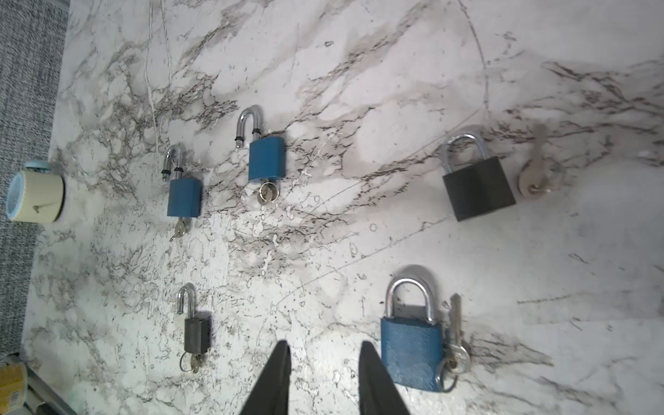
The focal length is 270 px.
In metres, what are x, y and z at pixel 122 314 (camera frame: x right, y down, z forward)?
(-0.274, 0.131, 0.353)

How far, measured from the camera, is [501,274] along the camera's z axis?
163mm

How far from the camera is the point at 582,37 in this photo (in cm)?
15.3

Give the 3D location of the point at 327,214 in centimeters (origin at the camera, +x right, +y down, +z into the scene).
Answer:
(-0.5, 0.5, 22.1)

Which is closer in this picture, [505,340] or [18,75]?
[505,340]

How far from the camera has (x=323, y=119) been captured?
0.231 m

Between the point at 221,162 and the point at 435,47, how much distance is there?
22.1cm

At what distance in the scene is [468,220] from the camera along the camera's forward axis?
0.569 ft

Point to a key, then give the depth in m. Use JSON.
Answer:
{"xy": [193, 362], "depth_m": 0.272}

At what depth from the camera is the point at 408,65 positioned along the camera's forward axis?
19.9 cm

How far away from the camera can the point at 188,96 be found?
327 millimetres

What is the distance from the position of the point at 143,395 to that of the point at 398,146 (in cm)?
38.2

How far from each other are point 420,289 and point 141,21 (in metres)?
0.518

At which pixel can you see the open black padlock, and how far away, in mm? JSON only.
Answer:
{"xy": [197, 334], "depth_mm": 266}

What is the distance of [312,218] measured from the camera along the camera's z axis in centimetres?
22.7

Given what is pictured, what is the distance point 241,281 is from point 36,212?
46.1 cm

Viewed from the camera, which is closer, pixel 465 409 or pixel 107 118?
pixel 465 409

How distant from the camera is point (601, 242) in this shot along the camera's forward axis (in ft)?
0.471

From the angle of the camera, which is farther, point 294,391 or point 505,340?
point 294,391
